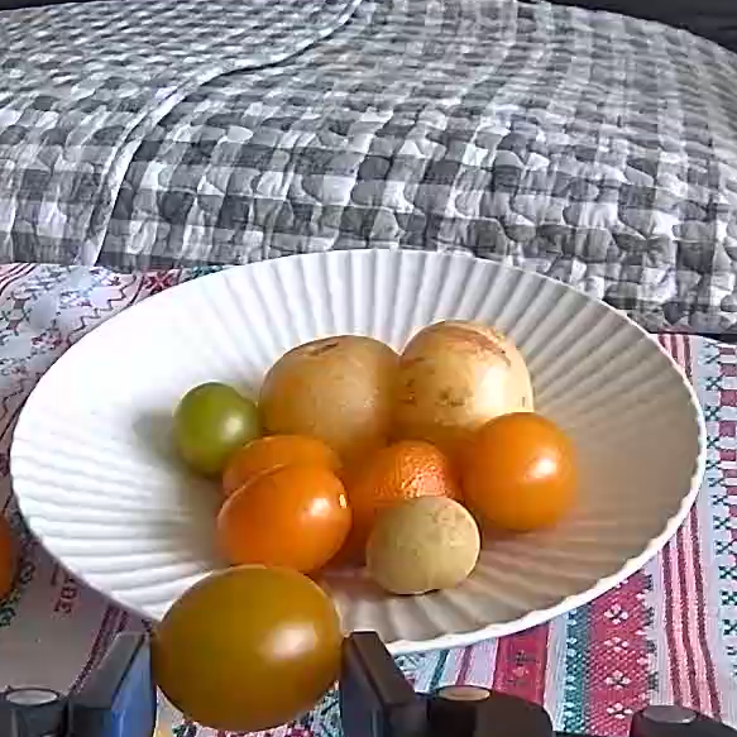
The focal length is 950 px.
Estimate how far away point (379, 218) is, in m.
0.41
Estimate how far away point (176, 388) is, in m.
0.34
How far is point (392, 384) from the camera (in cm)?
29.1
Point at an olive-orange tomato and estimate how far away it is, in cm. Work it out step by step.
Position in the image: (247, 646)
Endpoints: (239, 568), (257, 731)
Size in pixels = sqrt((257 - 239)**2 + (731 - 568)**2) = 164 px
Real size ~ 2.5 cm
Distance = focal length * real size / size in pixels = 950 * 2.5 / 164 = 14.5 cm
